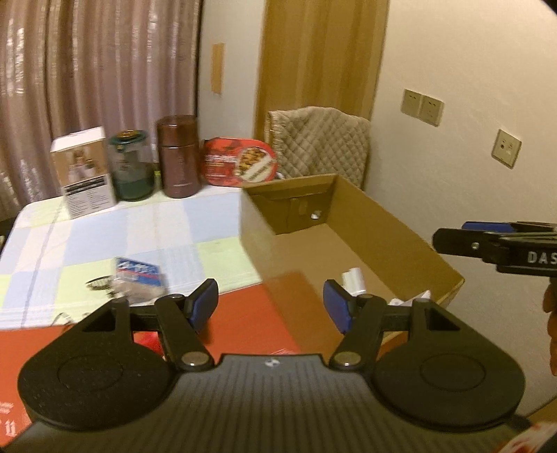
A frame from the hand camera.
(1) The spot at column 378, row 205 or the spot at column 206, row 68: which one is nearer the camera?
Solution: spot at column 378, row 205
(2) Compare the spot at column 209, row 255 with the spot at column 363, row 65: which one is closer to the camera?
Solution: spot at column 209, row 255
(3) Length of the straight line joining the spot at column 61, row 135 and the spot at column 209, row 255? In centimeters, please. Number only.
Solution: 123.5
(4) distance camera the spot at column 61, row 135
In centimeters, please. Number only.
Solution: 98.4
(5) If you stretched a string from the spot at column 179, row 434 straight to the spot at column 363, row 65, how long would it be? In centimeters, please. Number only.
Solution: 103.7
